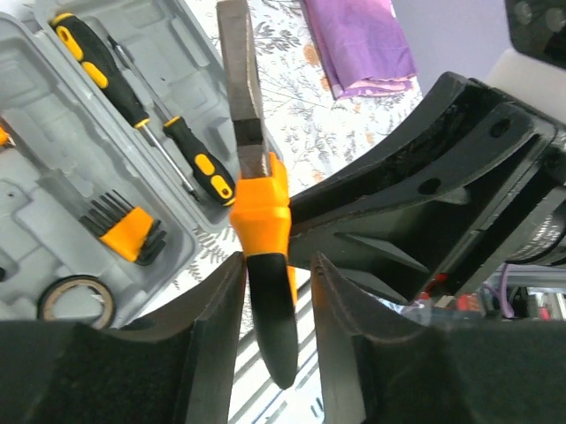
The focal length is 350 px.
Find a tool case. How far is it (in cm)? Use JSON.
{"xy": [77, 152], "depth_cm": 23.7}
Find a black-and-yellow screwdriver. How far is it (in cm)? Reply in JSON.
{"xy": [210, 174], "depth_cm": 28.5}
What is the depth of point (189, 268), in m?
0.292
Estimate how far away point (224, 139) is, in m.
0.309
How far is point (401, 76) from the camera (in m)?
0.542
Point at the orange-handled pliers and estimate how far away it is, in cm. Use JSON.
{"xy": [260, 216], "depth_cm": 12.0}
